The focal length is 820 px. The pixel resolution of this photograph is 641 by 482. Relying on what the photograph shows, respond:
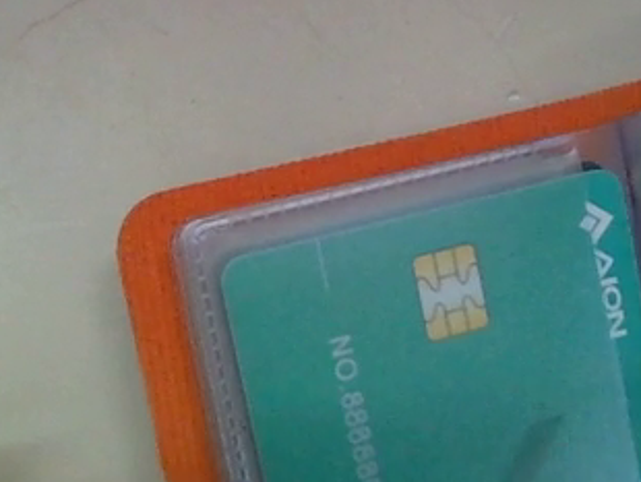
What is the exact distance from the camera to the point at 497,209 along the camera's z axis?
0.352ft

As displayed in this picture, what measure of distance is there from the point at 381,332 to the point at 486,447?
0.069 feet

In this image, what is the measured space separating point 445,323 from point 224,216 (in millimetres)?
33

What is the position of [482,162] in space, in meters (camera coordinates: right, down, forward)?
(0.023, -0.011, 0.115)

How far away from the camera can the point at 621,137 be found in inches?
4.61

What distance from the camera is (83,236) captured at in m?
0.115

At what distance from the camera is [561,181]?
0.355ft

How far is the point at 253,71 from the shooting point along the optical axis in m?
0.114

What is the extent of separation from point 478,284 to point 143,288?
0.046 metres

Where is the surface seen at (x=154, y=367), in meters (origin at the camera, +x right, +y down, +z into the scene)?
(-0.023, 0.017, 0.116)

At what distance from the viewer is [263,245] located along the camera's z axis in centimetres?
10.9

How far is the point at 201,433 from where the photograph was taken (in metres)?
0.116

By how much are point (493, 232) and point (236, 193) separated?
0.117 feet

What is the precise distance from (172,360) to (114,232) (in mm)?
20

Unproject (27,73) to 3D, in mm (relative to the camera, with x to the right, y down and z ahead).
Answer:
(-40, -23, 112)

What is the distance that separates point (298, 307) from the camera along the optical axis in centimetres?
10.8

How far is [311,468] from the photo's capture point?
0.110m

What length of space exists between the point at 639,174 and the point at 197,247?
0.063 metres
